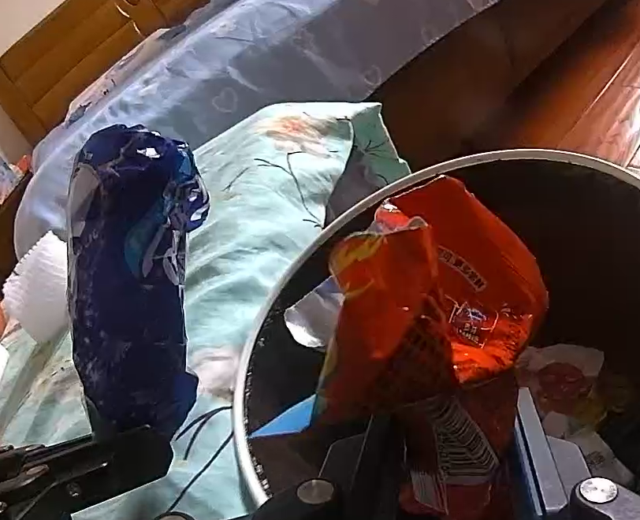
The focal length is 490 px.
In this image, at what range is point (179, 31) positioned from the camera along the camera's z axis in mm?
2005

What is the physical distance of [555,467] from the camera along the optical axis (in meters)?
0.08

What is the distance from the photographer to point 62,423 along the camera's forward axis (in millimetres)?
257

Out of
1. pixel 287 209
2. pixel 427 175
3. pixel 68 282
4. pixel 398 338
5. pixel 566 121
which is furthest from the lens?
pixel 566 121

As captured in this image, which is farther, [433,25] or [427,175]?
[433,25]

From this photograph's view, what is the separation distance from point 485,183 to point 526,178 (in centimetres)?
2.2

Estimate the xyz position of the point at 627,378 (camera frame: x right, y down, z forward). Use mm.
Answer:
(168, 67, 224)

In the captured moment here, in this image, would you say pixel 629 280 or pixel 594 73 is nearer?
pixel 629 280

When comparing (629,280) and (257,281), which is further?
(257,281)

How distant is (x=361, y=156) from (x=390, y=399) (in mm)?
403

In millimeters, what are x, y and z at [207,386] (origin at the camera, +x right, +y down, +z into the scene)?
(-50, 52, 200)

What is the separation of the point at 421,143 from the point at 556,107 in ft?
1.24

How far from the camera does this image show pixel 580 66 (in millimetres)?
1061

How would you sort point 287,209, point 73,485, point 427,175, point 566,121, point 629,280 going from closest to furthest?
point 73,485 < point 629,280 < point 427,175 < point 287,209 < point 566,121

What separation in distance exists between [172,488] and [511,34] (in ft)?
3.57

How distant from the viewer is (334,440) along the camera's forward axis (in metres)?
0.10

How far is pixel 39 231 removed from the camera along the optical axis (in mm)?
609

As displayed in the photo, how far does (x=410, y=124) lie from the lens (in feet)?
2.87

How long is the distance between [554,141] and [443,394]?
3.267 ft

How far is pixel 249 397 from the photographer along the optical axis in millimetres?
205

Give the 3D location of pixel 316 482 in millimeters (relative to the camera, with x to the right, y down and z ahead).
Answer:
(-2, 40, 82)

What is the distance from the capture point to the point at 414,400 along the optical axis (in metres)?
0.09
